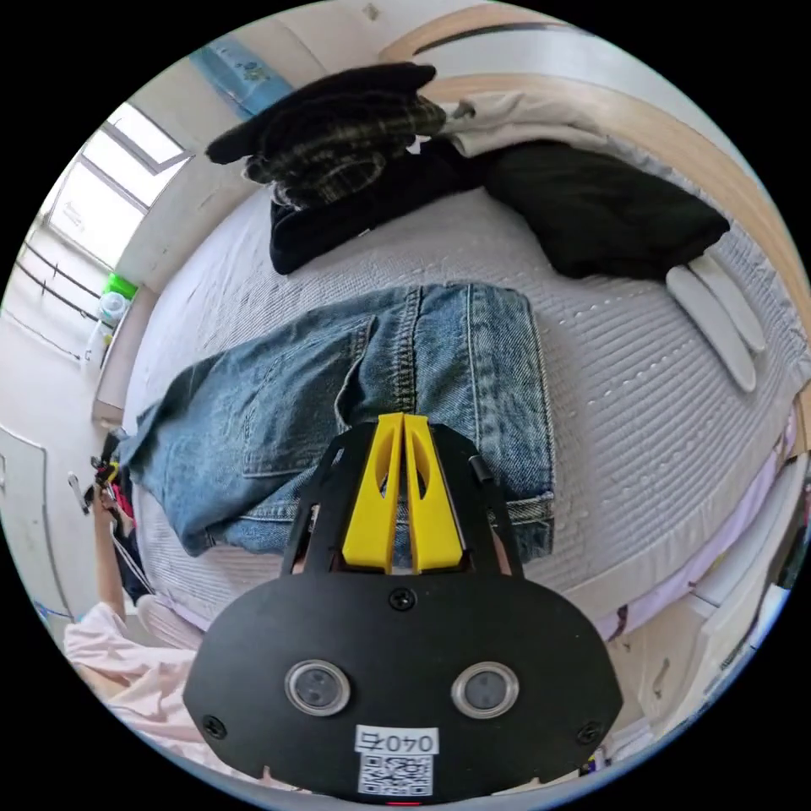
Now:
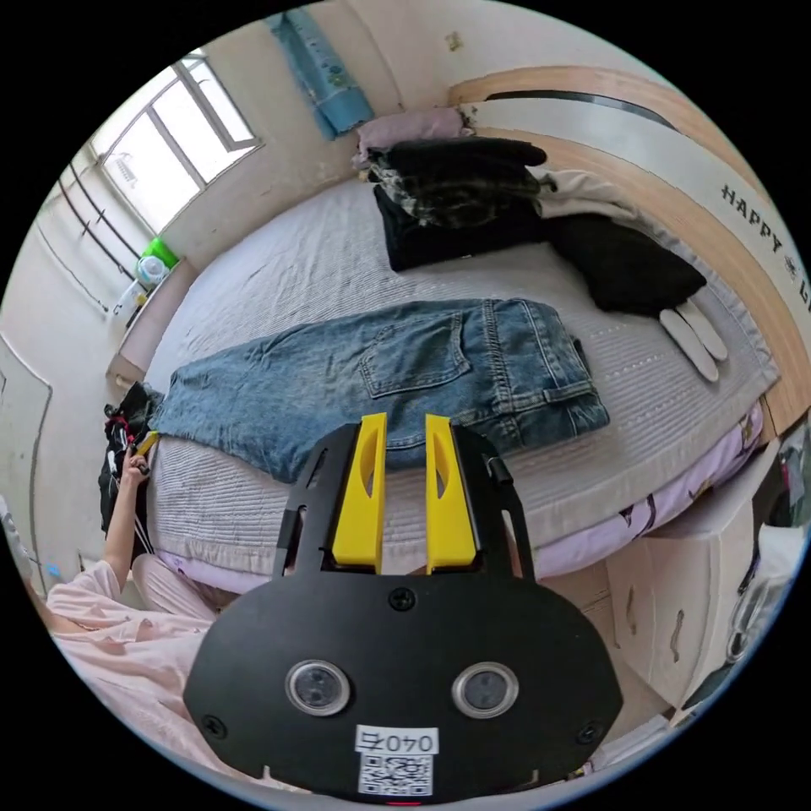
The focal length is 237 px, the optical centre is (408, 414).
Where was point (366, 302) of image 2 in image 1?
[254, 324]
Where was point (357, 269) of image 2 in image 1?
[256, 278]
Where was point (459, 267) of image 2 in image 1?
[354, 251]
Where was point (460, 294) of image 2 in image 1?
[348, 292]
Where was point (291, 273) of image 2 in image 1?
[212, 292]
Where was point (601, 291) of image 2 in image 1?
[563, 246]
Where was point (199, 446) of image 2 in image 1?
[153, 499]
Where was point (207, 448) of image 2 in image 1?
[157, 503]
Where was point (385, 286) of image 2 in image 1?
[273, 298]
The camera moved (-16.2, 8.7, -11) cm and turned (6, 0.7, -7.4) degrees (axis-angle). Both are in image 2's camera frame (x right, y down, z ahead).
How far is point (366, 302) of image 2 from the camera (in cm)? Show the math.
In image 1: (254, 324)
Lens distortion: too large to triangulate
Depth ≈ 47.2 cm
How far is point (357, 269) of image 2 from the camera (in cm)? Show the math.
In image 1: (256, 278)
Lens distortion: too large to triangulate
Depth ≈ 54.3 cm
